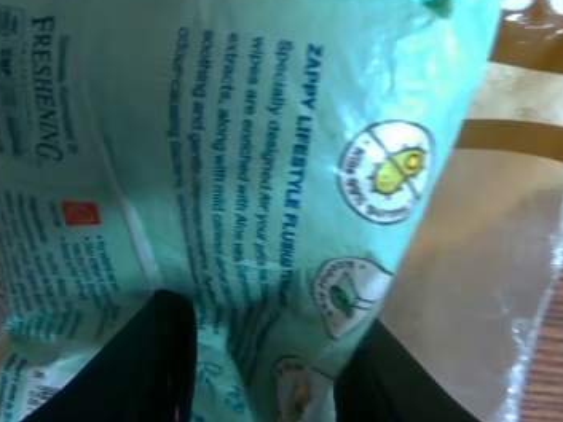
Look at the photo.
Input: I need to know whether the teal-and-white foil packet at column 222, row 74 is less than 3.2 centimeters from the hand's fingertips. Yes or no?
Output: no
